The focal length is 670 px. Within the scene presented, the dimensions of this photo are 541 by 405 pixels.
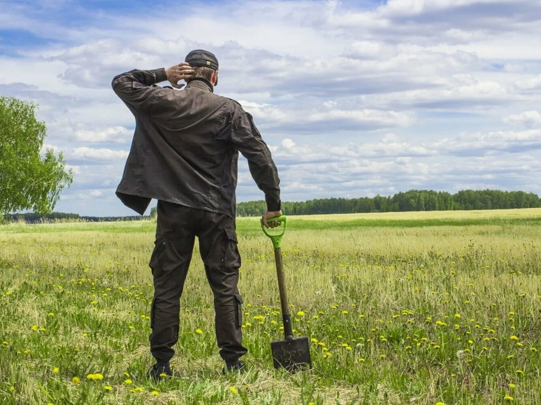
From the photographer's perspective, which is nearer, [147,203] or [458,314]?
[147,203]

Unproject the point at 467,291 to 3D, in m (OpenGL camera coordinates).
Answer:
(2.90, -1.31, -9.70)

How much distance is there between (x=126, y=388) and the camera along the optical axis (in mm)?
5438

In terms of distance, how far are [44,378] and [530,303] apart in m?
5.96

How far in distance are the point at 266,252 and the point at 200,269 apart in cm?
498

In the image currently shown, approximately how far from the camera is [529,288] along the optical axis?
9.70 m

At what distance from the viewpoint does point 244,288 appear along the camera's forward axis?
10.7 metres

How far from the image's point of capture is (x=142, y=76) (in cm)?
598

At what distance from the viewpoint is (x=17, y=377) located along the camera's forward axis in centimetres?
553

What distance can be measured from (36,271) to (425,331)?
30.0ft

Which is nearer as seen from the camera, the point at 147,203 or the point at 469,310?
the point at 147,203

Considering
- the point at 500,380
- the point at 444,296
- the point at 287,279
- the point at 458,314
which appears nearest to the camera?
the point at 500,380

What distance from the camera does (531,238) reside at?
2184 centimetres

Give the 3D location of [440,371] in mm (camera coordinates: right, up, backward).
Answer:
(1525, -1520, -5946)

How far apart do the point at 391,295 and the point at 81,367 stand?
15.9ft

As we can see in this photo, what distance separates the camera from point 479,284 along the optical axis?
10137 mm

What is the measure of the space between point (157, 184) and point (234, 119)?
0.85m

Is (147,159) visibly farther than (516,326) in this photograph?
No

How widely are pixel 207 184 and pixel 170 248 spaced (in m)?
0.62

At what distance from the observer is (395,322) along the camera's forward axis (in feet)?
25.8

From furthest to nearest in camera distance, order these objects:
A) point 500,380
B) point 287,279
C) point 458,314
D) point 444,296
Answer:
point 287,279 → point 444,296 → point 458,314 → point 500,380

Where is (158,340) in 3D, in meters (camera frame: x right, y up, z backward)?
(-0.95, -1.17, -5.69)

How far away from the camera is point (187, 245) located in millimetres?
5713
